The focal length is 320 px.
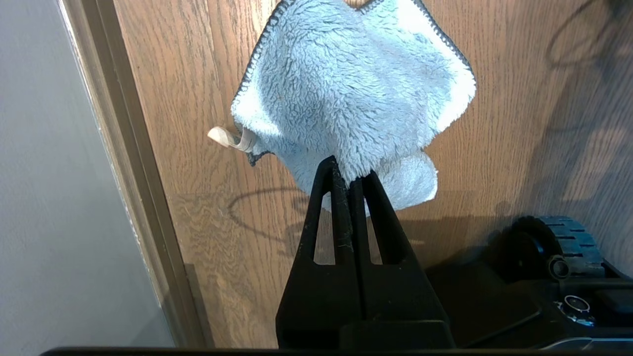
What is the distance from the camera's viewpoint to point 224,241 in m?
0.562

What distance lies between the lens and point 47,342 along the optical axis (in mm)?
325

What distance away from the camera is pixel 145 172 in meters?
0.465

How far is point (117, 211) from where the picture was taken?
42.9 centimetres

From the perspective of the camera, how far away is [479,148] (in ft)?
1.570

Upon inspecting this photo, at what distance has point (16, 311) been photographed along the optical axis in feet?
0.958

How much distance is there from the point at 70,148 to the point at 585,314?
1.885 ft

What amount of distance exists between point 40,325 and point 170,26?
1.193 feet

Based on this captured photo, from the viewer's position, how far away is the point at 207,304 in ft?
2.083

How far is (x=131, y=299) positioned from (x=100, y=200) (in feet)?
0.529

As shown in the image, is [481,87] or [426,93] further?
[481,87]

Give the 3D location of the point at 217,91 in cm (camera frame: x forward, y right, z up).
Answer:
(44.5, -13.8, 12.7)

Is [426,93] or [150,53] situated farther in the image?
[150,53]

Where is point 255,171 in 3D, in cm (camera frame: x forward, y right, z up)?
(50.1, -9.5, 1.8)

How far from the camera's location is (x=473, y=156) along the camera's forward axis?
0.485 m

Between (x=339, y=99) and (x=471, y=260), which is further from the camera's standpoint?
(x=471, y=260)

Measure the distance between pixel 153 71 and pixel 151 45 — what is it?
34 mm
